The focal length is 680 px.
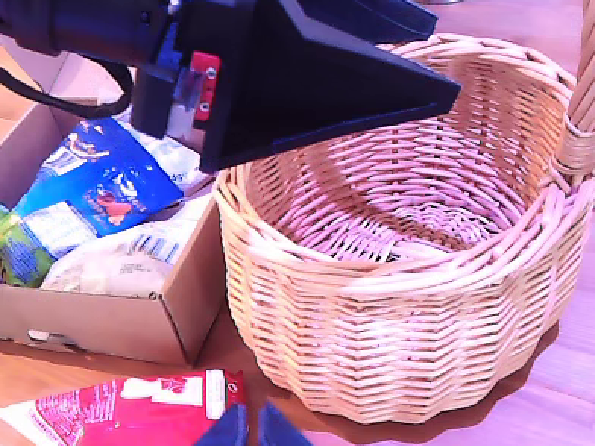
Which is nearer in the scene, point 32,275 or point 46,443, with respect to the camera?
point 46,443

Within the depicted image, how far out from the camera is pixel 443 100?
0.224 metres

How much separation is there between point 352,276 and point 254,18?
0.135 m

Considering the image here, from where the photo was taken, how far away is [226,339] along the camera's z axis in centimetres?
43.1

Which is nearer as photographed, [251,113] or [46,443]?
[251,113]

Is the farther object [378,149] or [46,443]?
[378,149]

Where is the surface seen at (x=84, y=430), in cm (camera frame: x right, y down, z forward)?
(-11.3, 10.9, 34.9)

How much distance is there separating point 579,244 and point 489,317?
7.2cm

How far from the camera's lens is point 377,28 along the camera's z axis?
10.77 inches

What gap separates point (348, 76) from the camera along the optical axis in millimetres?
211

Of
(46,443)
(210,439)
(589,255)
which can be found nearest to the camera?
(210,439)

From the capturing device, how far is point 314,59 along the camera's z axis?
8.05 inches

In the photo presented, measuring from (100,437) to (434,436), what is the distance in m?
0.176

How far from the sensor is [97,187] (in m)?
0.499

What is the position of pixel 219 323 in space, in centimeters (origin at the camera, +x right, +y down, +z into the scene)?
(-5.1, 6.6, 44.1)

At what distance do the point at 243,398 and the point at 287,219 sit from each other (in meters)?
0.120

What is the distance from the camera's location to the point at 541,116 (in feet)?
1.324

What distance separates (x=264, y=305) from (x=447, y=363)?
0.088 meters

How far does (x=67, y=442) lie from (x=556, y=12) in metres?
0.572

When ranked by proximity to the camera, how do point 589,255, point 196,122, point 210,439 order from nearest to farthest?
point 210,439 < point 196,122 < point 589,255

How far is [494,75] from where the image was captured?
0.419 meters

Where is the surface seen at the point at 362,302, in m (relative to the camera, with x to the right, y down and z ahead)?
(0.027, 0.034, 0.292)

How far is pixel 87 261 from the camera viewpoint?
0.446m
